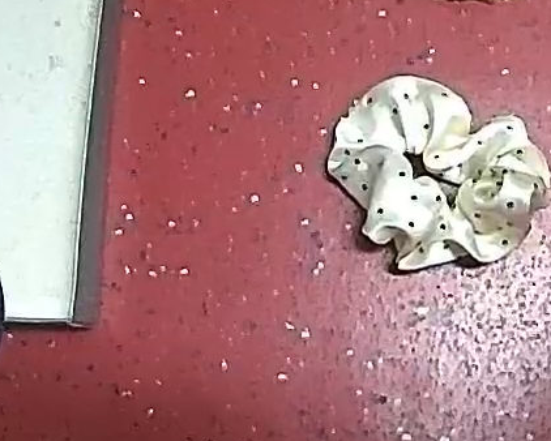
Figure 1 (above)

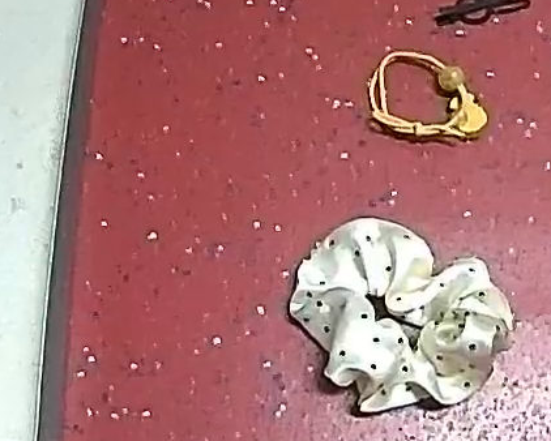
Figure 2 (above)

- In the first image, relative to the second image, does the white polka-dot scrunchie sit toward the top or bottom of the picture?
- Top.
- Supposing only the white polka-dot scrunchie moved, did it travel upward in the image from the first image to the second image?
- No.
